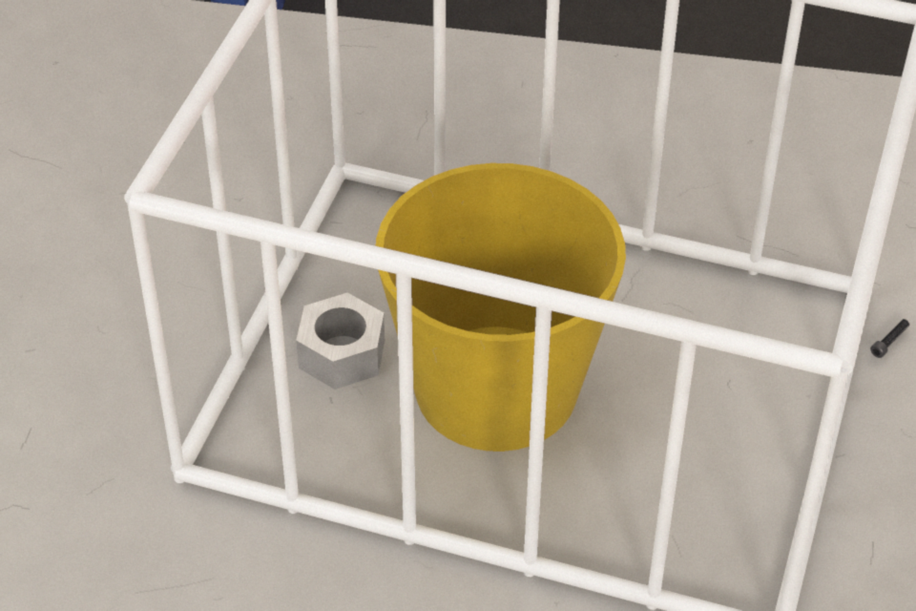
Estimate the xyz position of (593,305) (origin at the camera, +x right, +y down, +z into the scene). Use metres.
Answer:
(0.041, 0.000, 0.578)

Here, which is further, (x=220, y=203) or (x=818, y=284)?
(x=818, y=284)

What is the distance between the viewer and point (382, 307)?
780 millimetres

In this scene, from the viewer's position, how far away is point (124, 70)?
2.894 feet

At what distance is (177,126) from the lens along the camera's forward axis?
63.3 centimetres

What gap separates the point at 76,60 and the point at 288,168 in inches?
7.25

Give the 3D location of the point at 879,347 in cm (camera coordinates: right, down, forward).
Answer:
(16.8, 1.7, 75.8)

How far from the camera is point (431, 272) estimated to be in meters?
0.589

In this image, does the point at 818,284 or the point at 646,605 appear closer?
the point at 646,605

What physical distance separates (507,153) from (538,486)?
233mm

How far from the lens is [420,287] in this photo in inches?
28.96

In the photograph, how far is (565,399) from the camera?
71.6 cm

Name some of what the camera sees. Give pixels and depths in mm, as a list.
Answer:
- nut (336, 324): 764 mm

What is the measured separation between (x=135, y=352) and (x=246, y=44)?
0.645ft

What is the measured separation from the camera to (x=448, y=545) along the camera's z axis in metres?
0.691

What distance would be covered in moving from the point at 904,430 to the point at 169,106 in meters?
0.358

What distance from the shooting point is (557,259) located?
737 mm

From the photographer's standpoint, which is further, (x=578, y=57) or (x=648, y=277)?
(x=578, y=57)
